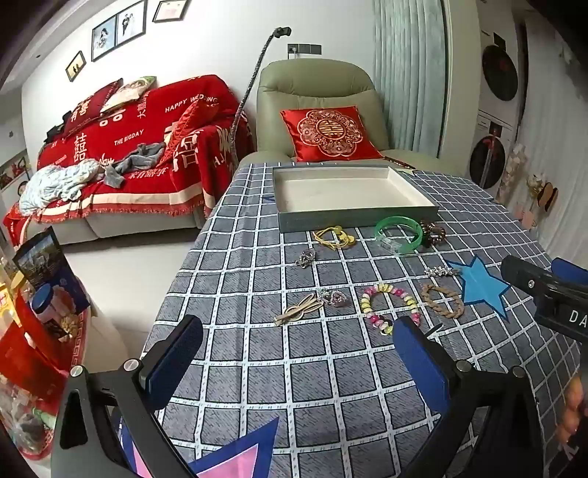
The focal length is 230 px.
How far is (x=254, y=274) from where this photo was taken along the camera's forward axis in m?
0.280

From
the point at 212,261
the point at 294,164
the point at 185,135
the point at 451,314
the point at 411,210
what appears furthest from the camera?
the point at 185,135

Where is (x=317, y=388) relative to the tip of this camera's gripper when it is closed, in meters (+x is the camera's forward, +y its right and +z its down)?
(0.039, 0.018, 0.083)

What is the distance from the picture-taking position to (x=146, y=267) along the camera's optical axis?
1082 millimetres

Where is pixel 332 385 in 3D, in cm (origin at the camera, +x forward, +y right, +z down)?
(17.1, 3.1, 11.6)

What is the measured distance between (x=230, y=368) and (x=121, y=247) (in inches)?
60.72

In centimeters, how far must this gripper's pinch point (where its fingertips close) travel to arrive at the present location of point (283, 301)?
11.9

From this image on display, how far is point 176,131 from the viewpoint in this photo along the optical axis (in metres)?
0.925

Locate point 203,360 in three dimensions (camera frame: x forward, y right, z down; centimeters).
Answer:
(19.0, -9.2, 10.6)

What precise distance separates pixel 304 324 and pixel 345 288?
0.222 ft

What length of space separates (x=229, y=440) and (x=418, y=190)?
19.66 inches

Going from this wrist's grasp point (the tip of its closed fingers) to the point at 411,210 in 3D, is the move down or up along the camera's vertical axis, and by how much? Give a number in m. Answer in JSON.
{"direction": "up", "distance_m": 0.104}

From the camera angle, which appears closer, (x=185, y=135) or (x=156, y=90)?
(x=185, y=135)

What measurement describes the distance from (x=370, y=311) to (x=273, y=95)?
1260 millimetres

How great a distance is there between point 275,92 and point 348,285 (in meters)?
1.236

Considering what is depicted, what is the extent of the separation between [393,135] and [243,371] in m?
1.536

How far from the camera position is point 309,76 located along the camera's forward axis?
102.0 cm

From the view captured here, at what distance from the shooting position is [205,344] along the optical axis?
20.4 cm

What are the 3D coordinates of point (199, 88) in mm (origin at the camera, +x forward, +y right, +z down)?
(1157, -671, -1124)

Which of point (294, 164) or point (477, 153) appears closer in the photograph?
point (294, 164)

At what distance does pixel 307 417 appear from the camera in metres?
0.148

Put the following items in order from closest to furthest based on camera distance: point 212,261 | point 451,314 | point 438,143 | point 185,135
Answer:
point 451,314 → point 212,261 → point 185,135 → point 438,143

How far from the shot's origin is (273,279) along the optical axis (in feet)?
0.897

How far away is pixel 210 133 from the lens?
0.839m

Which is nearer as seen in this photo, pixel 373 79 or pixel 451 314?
pixel 451 314

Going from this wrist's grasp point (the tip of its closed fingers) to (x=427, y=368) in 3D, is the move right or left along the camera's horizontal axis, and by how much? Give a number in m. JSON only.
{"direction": "right", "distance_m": 0.049}

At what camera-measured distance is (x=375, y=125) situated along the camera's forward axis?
113.8 centimetres
